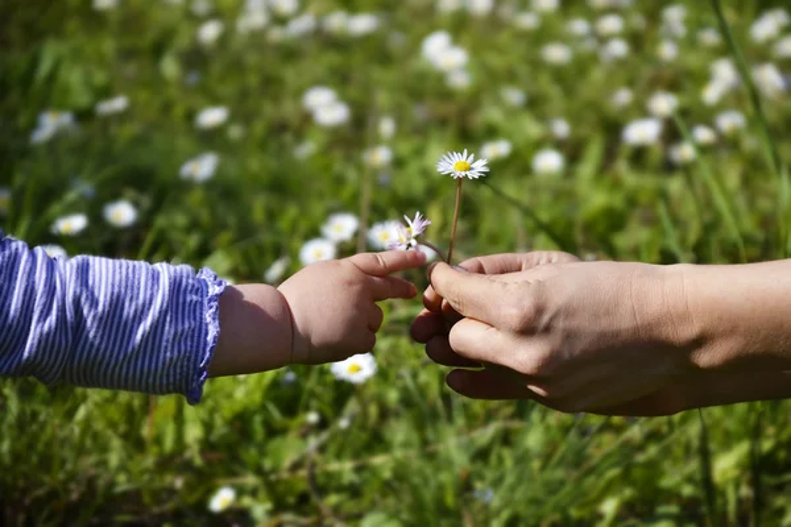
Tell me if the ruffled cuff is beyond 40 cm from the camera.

yes

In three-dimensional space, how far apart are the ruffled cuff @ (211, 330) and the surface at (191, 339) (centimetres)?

about 1.0 cm

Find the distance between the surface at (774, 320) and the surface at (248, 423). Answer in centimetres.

about 34.8 cm

